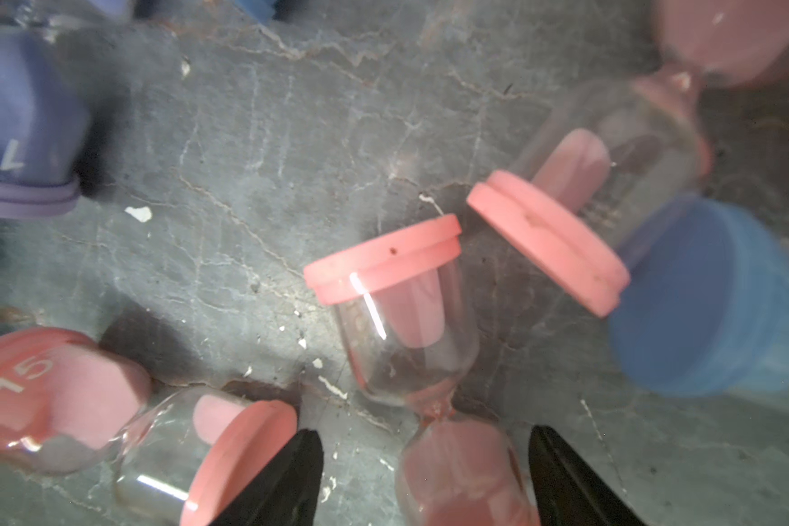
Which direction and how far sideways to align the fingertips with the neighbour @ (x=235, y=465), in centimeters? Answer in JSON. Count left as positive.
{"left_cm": 5.5}
